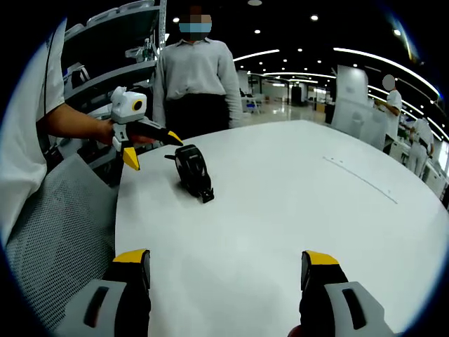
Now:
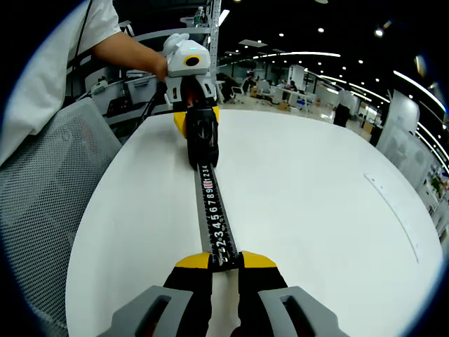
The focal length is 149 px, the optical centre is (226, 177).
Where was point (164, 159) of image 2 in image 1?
[164, 194]
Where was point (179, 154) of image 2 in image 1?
[174, 186]
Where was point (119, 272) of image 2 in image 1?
[179, 287]
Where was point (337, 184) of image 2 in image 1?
[302, 171]
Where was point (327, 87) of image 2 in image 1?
[272, 83]
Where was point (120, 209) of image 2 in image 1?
[151, 243]
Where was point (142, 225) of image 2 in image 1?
[178, 246]
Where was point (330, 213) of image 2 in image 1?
[303, 193]
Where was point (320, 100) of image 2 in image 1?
[268, 97]
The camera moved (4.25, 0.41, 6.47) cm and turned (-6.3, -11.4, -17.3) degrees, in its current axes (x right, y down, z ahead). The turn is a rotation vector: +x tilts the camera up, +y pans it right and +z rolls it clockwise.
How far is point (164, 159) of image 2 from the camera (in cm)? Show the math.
In image 1: (164, 194)
Lens distortion: small
Corrected for the turn = (164, 194) rotated by (6.3, 11.4, 17.3) degrees = (196, 163)
Shift in x = 196 − 164 = 32 px
Pixels from centre = 196 − 226 = -30 px
Depth = (focal length × move right − pixels from centre × move ahead) / shift = (149 × 4.25 − (-30) × 6.47) / 32 = (633.25 − (-194.1)) / 32 = 827.35 / 32 = 25.9 cm
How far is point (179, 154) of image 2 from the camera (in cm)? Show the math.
In image 1: (174, 186)
Lens distortion: small
Corrected for the turn = (174, 186) rotated by (6.3, 11.4, 17.3) degrees = (207, 159)
Shift in x = 207 − 179 = 28 px
Pixels from centre = 207 − 226 = -19 px
Depth = (focal length × move right − pixels from centre × move ahead) / shift = (149 × 4.25 − (-19) × 6.47) / 28 = (633.25 − (-122.93)) / 28 = 756.18 / 28 = 27.0 cm
